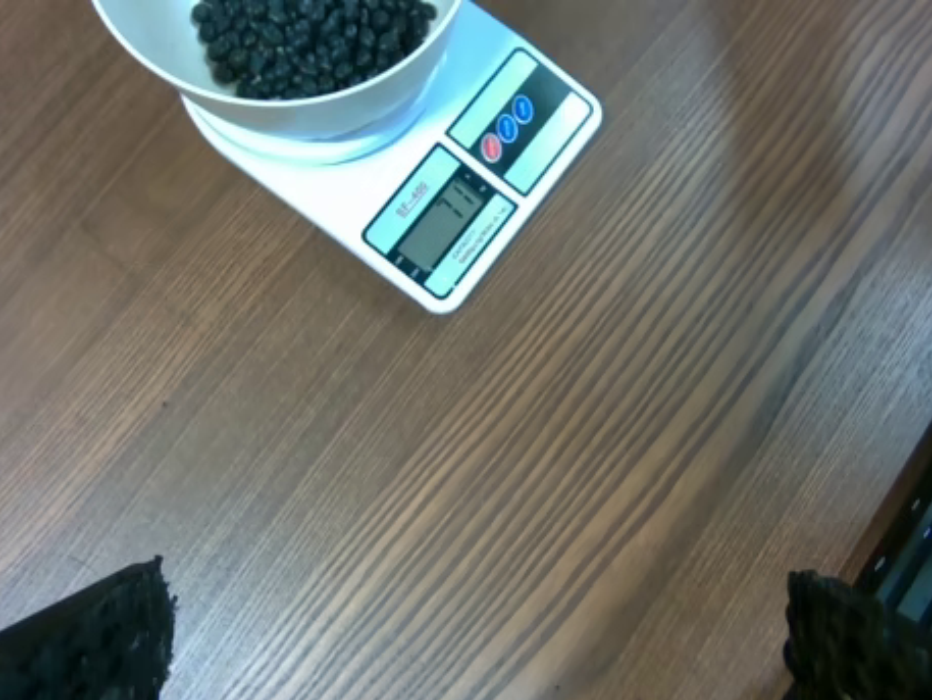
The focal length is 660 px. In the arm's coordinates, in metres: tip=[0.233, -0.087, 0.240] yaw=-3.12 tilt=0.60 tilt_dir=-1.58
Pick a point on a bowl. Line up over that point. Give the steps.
Bowl: pixel (162, 31)
Spot straight below the gripper: (479, 505)
Offset right in the image ≈ -0.152 m
Offset up in the image ≈ 0.219 m
Image right, in the arm's axes = (cos(yaw), sin(yaw)) = (cos(-3.12), sin(-3.12)) = (-1.000, -0.022)
Image up, in the arm's axes = (-sin(yaw), cos(yaw)) = (0.022, -1.000)
Move = offset right × image right + offset up × image up = -0.152 × (-1.000, -0.022) + 0.219 × (0.022, -1.000) = (0.157, -0.216) m
Goal = tip + move = (0.233, -0.087) + (0.157, -0.216) = (0.390, -0.303) m
Length of the move = √(0.157² + (-0.216)²) = 0.267 m
Lined up before the move (within 0.02 m)? 0.267 ≥ 0.02, so no
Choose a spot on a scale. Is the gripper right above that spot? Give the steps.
Scale: pixel (425, 186)
Spot straight below the gripper: (479, 505)
Offset right in the image ≈ -0.030 m
Offset up in the image ≈ 0.163 m
Image right, in the arm's axes = (cos(yaw), sin(yaw)) = (cos(-3.12), sin(-3.12)) = (-1.000, -0.022)
Image up, in the arm's axes = (-sin(yaw), cos(yaw)) = (0.022, -1.000)
Move = offset right × image right + offset up × image up = -0.030 × (-1.000, -0.022) + 0.163 × (0.022, -1.000) = (0.034, -0.162) m
Goal = tip + move = (0.233, -0.087) + (0.034, -0.162) = (0.267, -0.249) m
Length of the move = √(0.034² + (-0.162)²) = 0.166 m
Lined up (within 0.02 m)? 0.166 ≥ 0.02, so no
